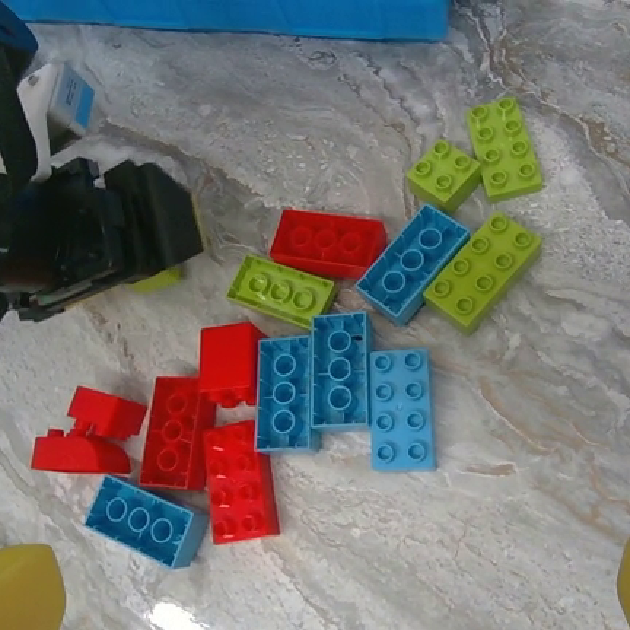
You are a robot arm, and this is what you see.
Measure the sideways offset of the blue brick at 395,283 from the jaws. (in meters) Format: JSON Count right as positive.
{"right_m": 0.035}
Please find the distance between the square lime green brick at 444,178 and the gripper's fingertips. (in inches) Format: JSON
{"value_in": 11.0}
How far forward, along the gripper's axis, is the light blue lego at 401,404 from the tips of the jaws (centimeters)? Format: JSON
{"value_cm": 18.9}
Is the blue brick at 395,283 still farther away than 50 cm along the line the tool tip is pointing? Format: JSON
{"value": false}
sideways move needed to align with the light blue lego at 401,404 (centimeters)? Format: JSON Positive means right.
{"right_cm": 3.5}
